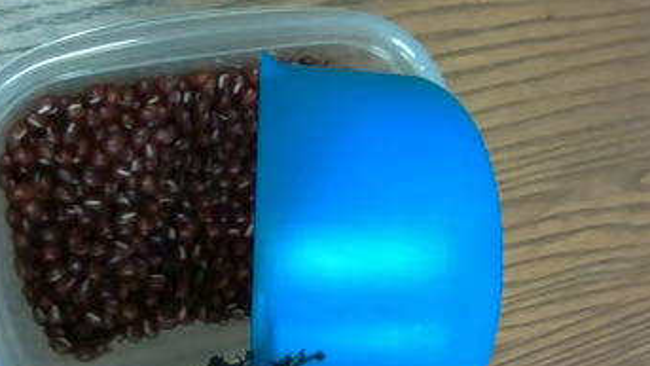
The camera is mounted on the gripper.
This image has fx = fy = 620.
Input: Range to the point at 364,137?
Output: ~4.6 in
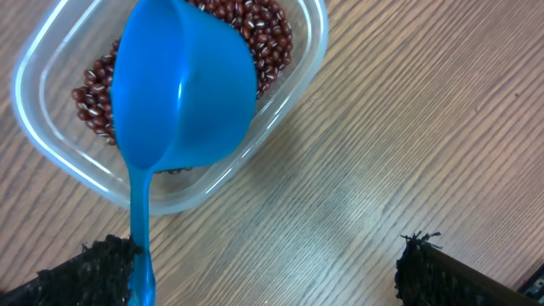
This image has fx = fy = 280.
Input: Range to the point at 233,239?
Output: ~9.5 in
